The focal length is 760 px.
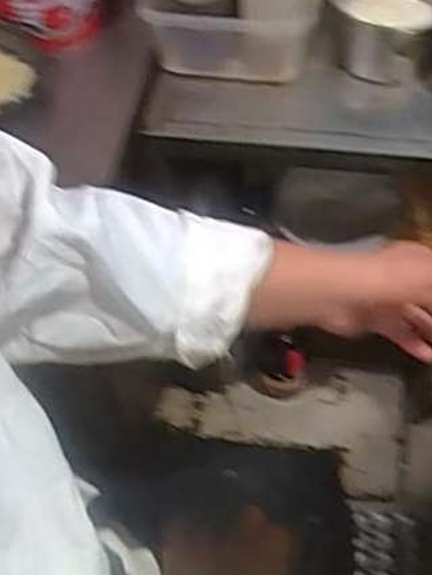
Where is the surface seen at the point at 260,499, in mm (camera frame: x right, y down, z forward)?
(86, 411, 1465)

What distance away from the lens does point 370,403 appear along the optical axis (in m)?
1.57

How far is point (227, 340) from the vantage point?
1.681 feet

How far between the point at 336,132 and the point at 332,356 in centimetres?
77.6

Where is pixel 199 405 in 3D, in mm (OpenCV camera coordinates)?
(-35, 248, 1589)

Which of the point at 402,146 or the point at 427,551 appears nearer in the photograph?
the point at 402,146

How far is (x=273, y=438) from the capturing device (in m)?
1.55

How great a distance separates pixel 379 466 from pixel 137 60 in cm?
93.0

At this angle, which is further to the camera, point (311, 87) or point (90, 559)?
point (311, 87)

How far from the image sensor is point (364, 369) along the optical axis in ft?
5.25

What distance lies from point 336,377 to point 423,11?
828 millimetres

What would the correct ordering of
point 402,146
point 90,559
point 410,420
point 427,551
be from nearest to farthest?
point 90,559
point 402,146
point 427,551
point 410,420

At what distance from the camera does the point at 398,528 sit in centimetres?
142.3

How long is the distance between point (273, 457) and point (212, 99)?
82.3 cm

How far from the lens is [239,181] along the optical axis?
0.99 meters

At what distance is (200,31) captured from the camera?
90.4 centimetres

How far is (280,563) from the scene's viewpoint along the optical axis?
4.578 ft

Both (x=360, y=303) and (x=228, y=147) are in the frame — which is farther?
(x=228, y=147)

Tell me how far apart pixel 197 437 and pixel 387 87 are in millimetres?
863

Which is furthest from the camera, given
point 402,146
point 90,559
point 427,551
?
point 427,551

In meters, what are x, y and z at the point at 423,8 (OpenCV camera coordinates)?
(0.264, -0.354, 0.968)

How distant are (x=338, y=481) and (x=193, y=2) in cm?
98.3

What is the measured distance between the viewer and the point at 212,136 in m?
0.93
